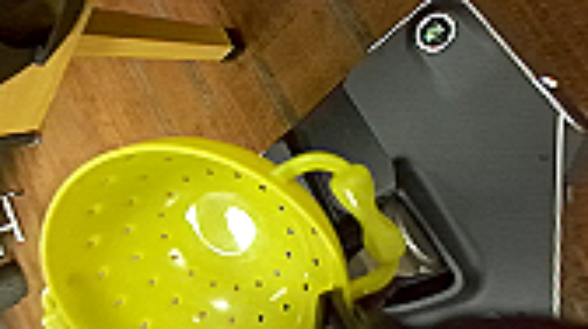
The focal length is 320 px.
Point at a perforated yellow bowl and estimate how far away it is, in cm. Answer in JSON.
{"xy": [183, 250], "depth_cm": 15.9}
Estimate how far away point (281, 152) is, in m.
0.717
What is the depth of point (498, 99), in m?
0.442
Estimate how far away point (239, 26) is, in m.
1.035
